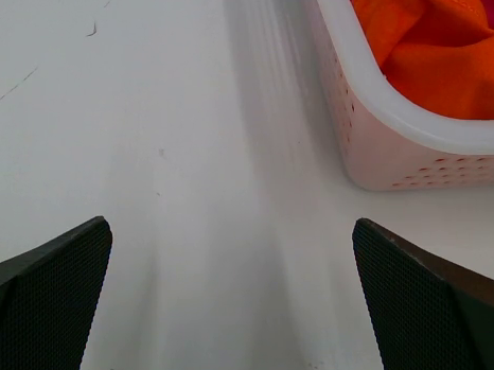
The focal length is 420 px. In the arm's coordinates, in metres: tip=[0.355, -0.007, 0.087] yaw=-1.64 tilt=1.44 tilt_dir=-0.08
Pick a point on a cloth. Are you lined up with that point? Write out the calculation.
Cloth: at (458, 68)
Spot straight below the gripper: (224, 290)
Error right in the picture: about 0.083 m
Error up in the picture: about 0.051 m
Picture right, in the arm's axes = (cos(yaw), sin(yaw)) = (cos(-1.64), sin(-1.64)) = (-0.069, -0.998)
Picture up, in the arm's axes = (-sin(yaw), cos(yaw)) = (0.998, -0.069)
Move = error right * picture right + error up * picture up = 0.083 * (-0.069, -0.998) + 0.051 * (0.998, -0.069) = (0.045, -0.086) m
Goal = tip + move = (0.355, -0.007) + (0.045, -0.086) = (0.400, -0.093) m
Length of the move = sqrt(0.045^2 + (-0.086)^2) = 0.097 m
Lined up (within 0.02 m)? 0.097 >= 0.02, so no
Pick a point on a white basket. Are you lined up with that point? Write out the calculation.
White basket: at (399, 145)
Spot straight below the gripper: (224, 290)
Error right in the picture: about 0.072 m
Error up in the picture: about 0.042 m
Picture right, in the arm's axes = (cos(yaw), sin(yaw)) = (cos(-1.64), sin(-1.64)) = (-0.069, -0.998)
Picture up, in the arm's axes = (-sin(yaw), cos(yaw)) = (0.998, -0.069)
Move = error right * picture right + error up * picture up = 0.072 * (-0.069, -0.998) + 0.042 * (0.998, -0.069) = (0.037, -0.075) m
Goal = tip + move = (0.355, -0.007) + (0.037, -0.075) = (0.392, -0.082) m
Length of the move = sqrt(0.037^2 + (-0.075)^2) = 0.084 m
Lined up (within 0.02 m)? 0.084 >= 0.02, so no
